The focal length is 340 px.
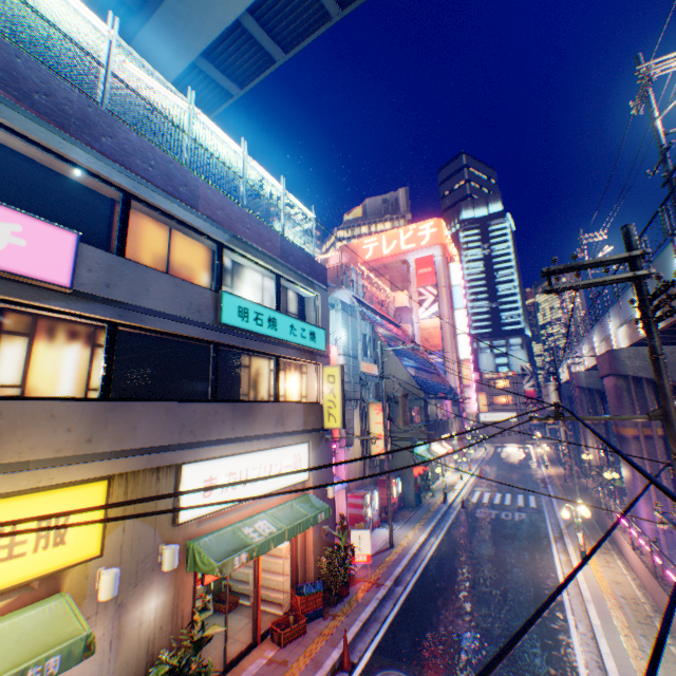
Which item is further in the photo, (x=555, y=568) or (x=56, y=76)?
(x=555, y=568)

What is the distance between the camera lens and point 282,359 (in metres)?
12.7

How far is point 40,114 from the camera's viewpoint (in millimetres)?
6129

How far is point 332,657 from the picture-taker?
29.6 feet

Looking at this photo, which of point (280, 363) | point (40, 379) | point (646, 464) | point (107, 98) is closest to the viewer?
point (40, 379)

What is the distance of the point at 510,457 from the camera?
1721 inches

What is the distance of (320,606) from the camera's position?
1112 centimetres

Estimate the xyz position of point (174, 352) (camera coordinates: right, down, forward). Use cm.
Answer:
(-422, 37, 873)

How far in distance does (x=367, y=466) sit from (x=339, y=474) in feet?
9.98

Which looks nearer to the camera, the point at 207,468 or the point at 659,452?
the point at 207,468

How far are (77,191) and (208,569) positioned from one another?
8.66m

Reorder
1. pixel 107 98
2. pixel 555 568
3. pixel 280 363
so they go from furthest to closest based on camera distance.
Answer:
pixel 555 568 > pixel 280 363 > pixel 107 98

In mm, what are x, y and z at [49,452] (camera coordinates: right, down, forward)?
(-4831, 1916, 5652)

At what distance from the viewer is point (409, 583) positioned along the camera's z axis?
517 inches

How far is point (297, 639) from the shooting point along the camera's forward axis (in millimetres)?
9781

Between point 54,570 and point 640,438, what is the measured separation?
76.2 ft

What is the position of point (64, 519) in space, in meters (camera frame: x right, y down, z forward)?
(-4.71, 3.12, 5.83)

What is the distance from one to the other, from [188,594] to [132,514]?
257 inches

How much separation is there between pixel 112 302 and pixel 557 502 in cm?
2750

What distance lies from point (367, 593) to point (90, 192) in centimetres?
1471

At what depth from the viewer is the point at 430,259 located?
153ft

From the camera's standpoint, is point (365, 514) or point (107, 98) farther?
point (365, 514)

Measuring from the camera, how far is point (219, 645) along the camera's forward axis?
31.6ft
